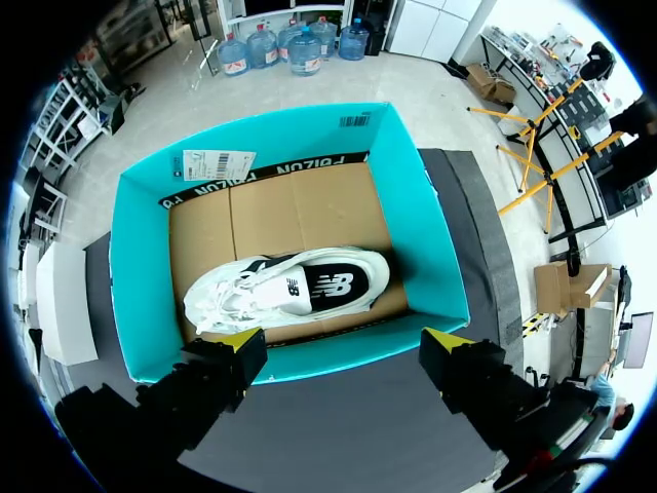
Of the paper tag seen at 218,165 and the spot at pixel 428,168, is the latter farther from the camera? Yes.
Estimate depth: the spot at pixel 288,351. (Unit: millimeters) Around 246 mm.
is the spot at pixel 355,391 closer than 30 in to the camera Yes.
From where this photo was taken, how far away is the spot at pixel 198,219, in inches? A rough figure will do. Around 12 in.
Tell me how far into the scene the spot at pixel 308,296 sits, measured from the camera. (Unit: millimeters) Around 229 mm.
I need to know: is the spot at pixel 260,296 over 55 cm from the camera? No.
